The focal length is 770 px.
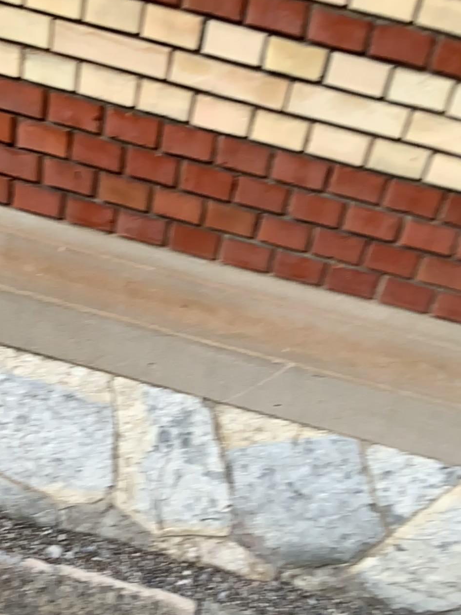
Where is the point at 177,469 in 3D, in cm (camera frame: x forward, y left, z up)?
(194, 13, -41)

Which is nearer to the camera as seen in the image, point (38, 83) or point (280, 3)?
point (280, 3)

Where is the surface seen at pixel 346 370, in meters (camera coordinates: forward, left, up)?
(1.79, -0.27, -0.15)

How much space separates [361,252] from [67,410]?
0.81 meters

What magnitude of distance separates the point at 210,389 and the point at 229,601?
0.61 meters

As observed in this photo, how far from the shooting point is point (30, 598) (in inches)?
73.5

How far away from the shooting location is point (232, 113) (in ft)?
5.40

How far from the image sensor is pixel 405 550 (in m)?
1.98

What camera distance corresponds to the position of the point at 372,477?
6.19 feet

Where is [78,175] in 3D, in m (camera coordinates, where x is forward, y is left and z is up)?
(1.74, 0.34, 0.29)

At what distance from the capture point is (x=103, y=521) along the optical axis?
2.04 m

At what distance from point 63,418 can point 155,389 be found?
261 millimetres

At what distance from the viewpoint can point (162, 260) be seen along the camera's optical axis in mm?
1806

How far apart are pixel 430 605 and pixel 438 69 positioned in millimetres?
1373

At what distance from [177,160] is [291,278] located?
14.6 inches

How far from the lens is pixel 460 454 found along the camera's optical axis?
183cm

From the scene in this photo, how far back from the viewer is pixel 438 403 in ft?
5.90

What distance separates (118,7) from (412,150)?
0.66m

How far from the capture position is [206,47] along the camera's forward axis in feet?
5.23
